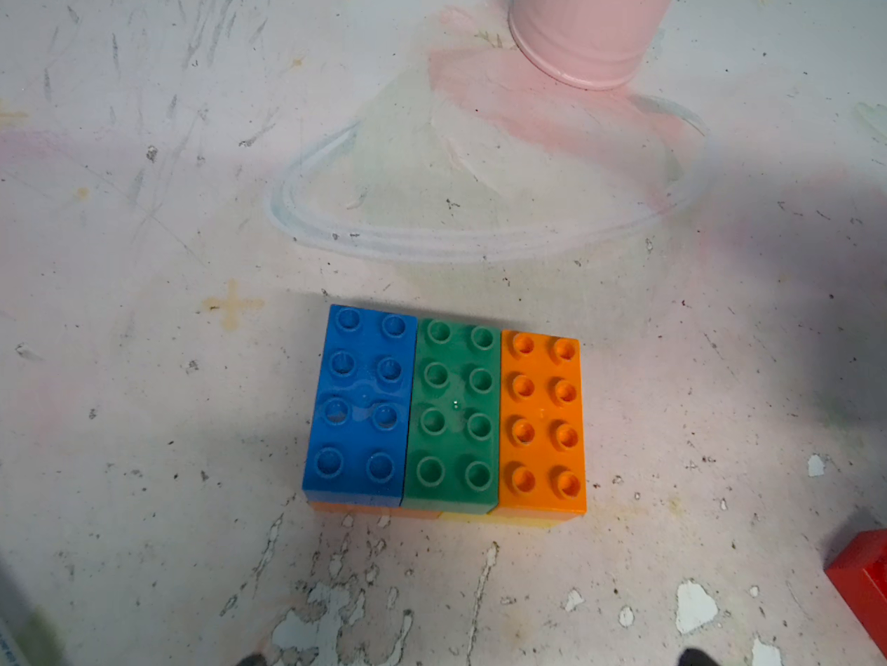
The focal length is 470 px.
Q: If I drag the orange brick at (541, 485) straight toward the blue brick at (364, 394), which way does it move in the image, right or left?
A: left
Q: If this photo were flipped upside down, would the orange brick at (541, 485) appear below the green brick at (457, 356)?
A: no
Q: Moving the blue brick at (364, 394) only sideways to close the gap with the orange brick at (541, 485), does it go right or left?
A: right
